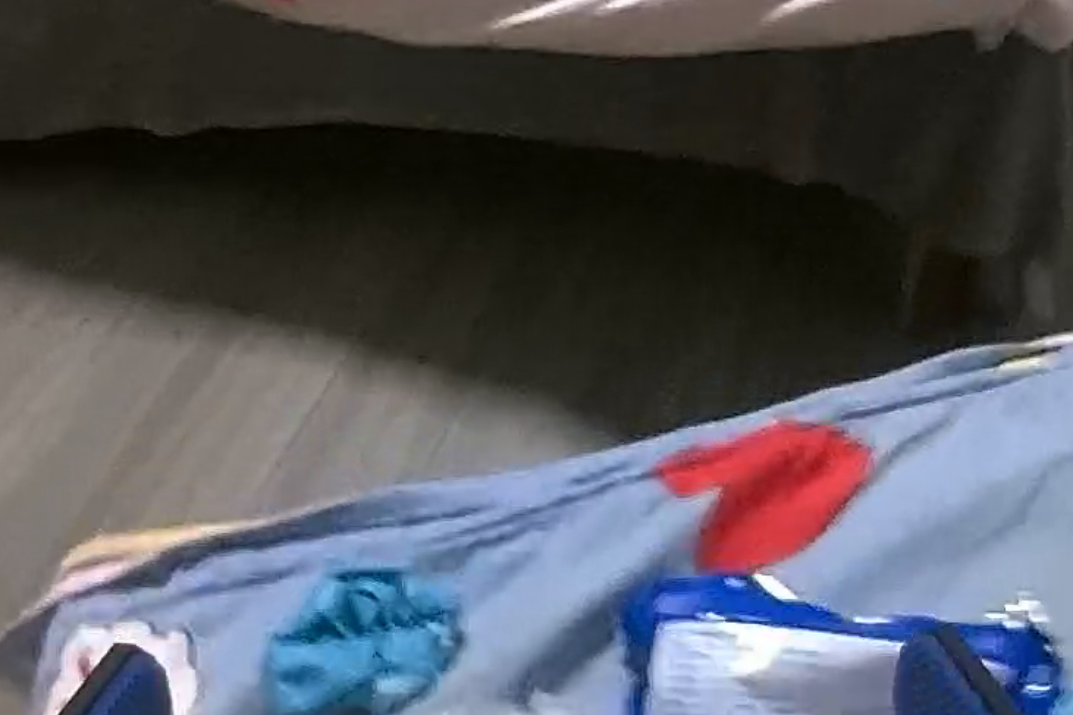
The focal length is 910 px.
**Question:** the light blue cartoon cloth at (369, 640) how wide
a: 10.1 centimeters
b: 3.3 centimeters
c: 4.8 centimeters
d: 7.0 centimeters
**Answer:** c: 4.8 centimeters

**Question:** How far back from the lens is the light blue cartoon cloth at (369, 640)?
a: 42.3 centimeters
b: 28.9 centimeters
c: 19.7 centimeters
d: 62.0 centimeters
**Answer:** b: 28.9 centimeters

